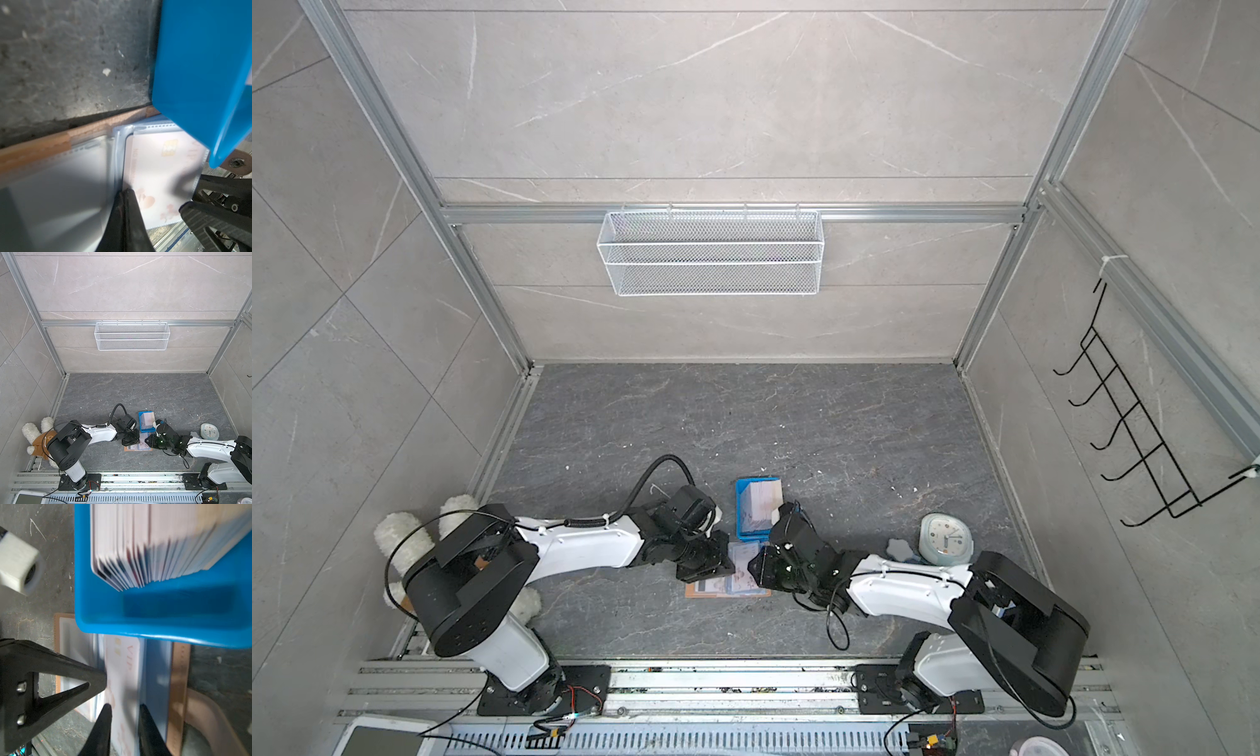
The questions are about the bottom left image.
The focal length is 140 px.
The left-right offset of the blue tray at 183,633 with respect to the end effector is 0.9in to the right.
